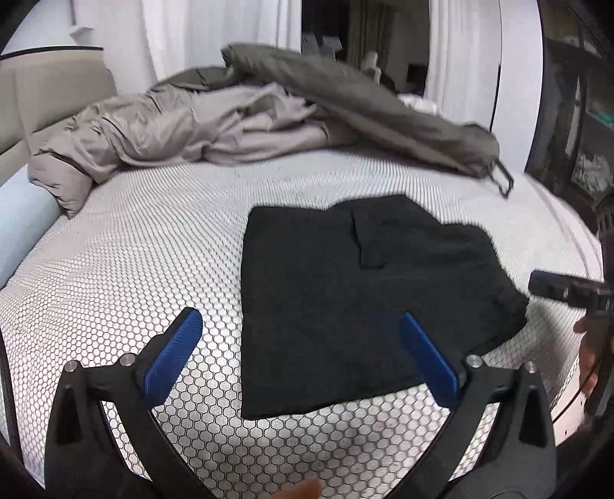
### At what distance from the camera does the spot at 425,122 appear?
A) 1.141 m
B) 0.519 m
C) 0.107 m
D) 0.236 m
B) 0.519 m

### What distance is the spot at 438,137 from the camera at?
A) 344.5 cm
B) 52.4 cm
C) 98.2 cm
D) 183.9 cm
B) 52.4 cm

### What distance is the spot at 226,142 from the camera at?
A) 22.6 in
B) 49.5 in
A) 22.6 in

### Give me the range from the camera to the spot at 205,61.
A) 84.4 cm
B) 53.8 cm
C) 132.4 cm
C) 132.4 cm

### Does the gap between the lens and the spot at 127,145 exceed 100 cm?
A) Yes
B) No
B) No

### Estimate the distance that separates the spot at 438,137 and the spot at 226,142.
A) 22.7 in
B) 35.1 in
A) 22.7 in

